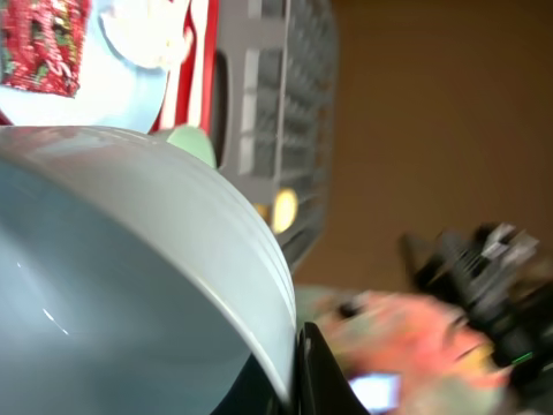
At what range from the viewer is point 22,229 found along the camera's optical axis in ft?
0.399

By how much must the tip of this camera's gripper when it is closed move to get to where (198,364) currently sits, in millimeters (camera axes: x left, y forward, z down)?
(32, 41, 23)

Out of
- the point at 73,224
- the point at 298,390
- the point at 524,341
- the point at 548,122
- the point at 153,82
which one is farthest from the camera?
the point at 548,122

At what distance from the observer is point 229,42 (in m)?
0.453

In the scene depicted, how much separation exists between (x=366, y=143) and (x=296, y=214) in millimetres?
328

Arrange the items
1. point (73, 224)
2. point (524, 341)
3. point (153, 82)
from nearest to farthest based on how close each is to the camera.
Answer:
point (73, 224)
point (153, 82)
point (524, 341)

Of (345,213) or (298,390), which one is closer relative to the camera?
(298,390)

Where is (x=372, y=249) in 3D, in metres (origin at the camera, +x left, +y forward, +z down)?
(-0.275, 1.052, 0.120)

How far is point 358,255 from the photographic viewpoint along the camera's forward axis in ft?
3.483

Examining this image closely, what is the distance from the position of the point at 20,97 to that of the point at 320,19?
25.44 inches

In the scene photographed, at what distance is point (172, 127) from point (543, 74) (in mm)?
991

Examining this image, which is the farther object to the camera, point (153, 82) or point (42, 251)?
point (153, 82)

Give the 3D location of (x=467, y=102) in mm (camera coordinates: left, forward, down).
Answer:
(-502, 954, -277)

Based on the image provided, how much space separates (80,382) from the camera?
5.00 inches

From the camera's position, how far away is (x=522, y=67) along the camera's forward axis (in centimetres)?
91.8

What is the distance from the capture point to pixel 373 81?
99.2cm

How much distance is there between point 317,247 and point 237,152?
2.167ft

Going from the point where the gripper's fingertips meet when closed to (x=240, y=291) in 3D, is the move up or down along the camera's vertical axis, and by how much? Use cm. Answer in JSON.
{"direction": "up", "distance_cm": 1.8}

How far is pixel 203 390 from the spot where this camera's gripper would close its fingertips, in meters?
0.056

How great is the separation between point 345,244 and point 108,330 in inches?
37.97

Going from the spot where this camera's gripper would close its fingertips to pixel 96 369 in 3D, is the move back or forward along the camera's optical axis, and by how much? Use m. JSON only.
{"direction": "forward", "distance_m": 0.037}

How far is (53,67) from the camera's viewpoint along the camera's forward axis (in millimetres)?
243

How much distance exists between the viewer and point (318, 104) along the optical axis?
887mm

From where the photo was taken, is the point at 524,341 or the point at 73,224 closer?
the point at 73,224

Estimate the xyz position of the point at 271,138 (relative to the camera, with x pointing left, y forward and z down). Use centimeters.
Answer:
(0.6, 46.5, -8.5)

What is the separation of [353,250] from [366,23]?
616 millimetres

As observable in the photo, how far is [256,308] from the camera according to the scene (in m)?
0.073
